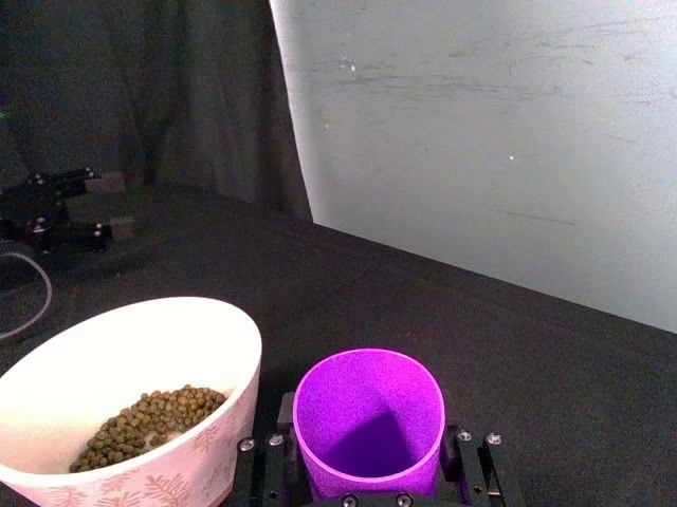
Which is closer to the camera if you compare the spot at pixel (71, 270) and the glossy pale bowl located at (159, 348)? the glossy pale bowl located at (159, 348)
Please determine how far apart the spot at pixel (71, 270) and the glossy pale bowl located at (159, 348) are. approx. 12.8 in
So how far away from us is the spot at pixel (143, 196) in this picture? approx. 30.0 in
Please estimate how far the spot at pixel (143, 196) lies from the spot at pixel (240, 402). approx. 26.4 in
